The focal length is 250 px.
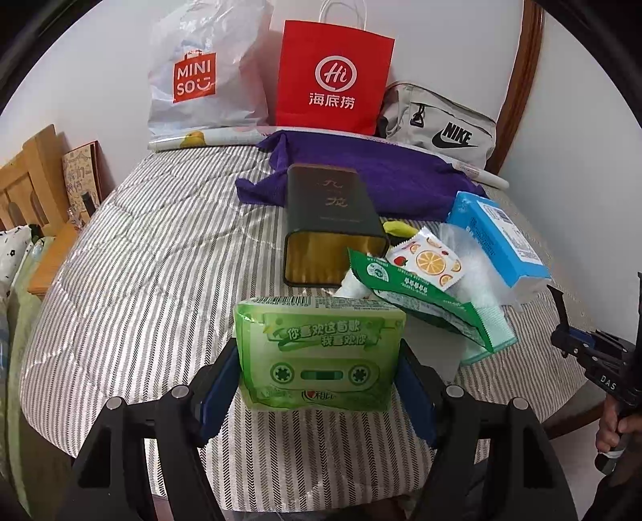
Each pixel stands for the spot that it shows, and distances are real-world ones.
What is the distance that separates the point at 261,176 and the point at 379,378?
0.325m

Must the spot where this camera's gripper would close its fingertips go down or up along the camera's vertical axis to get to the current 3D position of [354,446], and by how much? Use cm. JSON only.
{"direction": "down", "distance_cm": 7.8}

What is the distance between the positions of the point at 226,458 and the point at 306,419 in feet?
0.200

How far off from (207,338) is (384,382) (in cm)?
13.5

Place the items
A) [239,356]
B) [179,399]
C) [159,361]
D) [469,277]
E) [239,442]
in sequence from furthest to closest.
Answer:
[469,277], [159,361], [239,442], [239,356], [179,399]

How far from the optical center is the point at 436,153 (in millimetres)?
467

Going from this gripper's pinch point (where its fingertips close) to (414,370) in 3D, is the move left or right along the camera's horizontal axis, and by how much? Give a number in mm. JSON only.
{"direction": "right", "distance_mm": 37}

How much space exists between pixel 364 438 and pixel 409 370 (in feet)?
0.299

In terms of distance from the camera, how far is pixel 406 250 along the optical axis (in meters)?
0.207

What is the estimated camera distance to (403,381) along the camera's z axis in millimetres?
90

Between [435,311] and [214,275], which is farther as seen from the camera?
[214,275]

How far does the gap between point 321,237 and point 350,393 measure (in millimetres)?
110

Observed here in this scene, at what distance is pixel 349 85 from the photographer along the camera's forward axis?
1.280 feet

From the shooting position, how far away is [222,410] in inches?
3.08

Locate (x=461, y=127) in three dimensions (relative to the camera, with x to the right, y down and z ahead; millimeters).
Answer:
(353, -370, 441)

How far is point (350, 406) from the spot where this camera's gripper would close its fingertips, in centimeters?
4.2

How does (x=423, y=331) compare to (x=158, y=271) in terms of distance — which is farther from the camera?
(x=158, y=271)

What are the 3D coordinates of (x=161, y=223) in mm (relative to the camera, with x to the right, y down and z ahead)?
(-186, -66, 247)

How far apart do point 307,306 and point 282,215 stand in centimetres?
20.4

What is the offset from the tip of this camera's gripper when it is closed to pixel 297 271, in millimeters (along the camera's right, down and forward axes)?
(-16, -41, 69)

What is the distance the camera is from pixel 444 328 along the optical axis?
153mm

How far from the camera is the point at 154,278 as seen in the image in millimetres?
197

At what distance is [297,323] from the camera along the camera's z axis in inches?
3.69

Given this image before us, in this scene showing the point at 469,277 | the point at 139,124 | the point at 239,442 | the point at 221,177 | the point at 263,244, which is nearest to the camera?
the point at 239,442

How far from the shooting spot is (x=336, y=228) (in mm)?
173

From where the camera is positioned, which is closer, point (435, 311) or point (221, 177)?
point (435, 311)

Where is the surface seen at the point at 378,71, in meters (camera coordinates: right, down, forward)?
(0.128, -0.434, 0.367)
